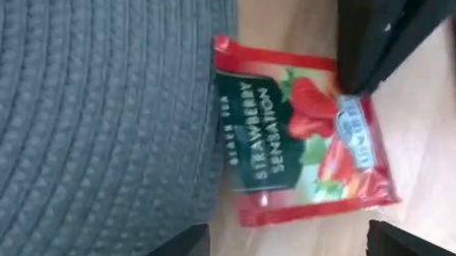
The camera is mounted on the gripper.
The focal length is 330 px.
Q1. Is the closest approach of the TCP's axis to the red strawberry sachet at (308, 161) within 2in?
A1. Yes

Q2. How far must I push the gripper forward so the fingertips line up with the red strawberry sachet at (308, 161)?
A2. 16mm

